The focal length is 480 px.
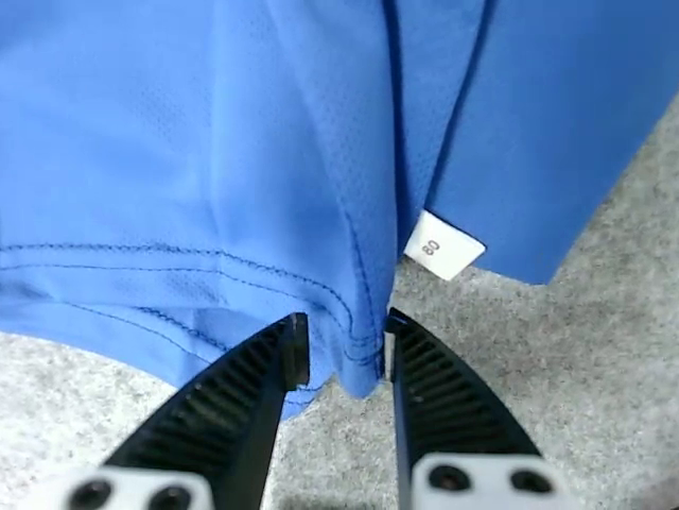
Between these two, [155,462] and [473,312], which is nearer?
[155,462]

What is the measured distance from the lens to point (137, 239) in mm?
145

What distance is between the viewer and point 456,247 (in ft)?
0.432

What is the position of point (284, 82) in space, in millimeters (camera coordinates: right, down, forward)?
(-10, -40, 117)

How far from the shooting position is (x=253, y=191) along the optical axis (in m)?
0.131

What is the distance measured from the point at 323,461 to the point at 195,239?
0.097 m

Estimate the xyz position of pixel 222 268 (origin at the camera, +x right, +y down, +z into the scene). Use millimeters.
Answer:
(-31, 6, 143)

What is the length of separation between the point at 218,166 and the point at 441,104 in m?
0.060

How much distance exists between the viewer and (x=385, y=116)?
0.114 metres

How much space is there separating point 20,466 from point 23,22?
0.530 ft

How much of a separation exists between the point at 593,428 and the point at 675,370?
35mm

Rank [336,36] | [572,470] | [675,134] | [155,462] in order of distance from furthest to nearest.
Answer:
[572,470], [675,134], [336,36], [155,462]

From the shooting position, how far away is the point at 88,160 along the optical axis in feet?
0.437

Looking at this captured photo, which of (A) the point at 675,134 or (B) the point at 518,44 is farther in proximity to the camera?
(A) the point at 675,134

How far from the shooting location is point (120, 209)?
141mm

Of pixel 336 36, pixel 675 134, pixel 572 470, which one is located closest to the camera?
pixel 336 36

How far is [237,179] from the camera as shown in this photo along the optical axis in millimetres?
130

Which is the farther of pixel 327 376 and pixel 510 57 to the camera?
pixel 327 376

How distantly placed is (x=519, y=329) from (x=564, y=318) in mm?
15

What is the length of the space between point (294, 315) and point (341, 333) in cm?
1.7

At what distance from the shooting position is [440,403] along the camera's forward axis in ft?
0.306

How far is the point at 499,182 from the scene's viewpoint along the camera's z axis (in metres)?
0.121

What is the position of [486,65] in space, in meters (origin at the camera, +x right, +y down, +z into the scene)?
(0.036, -0.042, 0.110)
